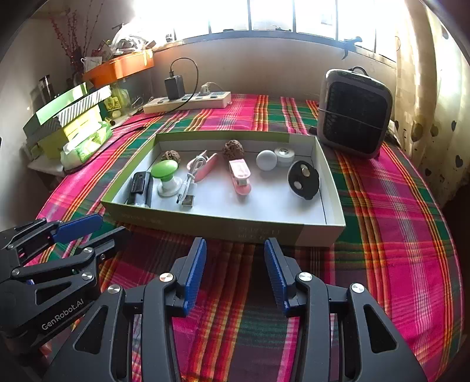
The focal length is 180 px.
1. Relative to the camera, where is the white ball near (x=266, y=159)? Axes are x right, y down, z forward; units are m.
[0.040, -0.045, 0.211]
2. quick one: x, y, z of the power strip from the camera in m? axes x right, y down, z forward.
[-0.042, -0.238, 0.397]
